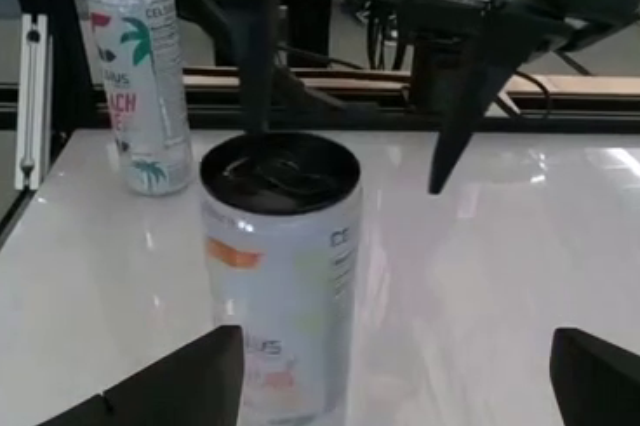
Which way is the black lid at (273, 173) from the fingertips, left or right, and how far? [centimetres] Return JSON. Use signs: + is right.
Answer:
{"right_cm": -3.5}
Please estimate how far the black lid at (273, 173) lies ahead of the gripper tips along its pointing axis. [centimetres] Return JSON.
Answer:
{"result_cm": 8.8}
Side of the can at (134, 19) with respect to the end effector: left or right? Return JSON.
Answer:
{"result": "left"}
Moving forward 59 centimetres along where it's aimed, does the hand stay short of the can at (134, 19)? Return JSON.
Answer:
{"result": false}
